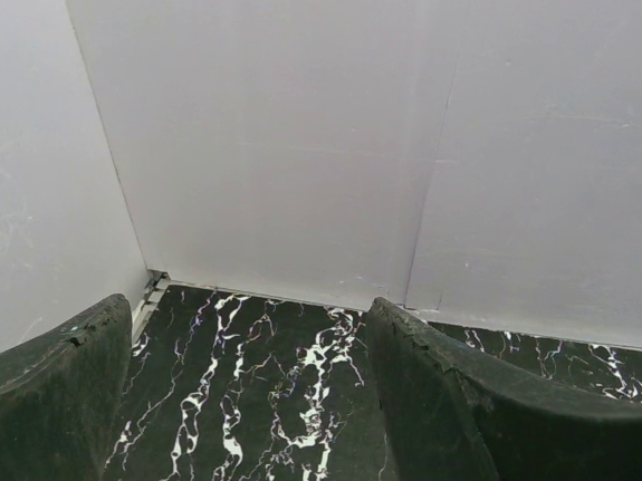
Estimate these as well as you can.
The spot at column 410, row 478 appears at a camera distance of 11.2 cm.
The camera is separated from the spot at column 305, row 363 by 61.0 cm.
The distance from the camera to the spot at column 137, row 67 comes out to 53.3 cm.
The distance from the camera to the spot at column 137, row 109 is 56.7 cm.
